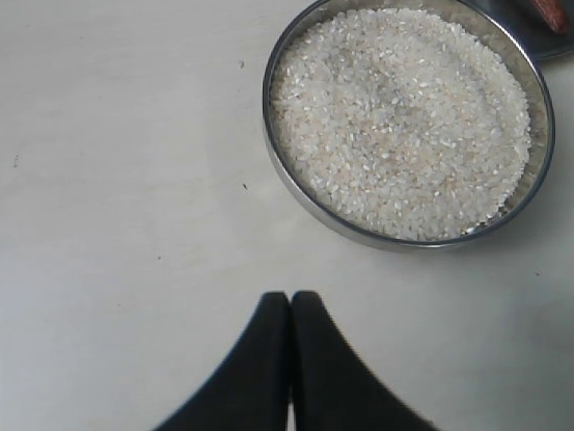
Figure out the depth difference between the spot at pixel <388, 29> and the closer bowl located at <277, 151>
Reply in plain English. The gap is 0.041 metres.
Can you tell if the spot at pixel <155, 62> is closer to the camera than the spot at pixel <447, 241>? no
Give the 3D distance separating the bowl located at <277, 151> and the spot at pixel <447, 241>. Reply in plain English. It's about 0.083 metres.
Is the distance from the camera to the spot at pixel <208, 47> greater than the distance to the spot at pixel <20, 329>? yes
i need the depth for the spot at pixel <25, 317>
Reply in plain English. It's roughly 0.256 metres from the lens.
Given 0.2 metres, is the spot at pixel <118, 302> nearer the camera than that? no
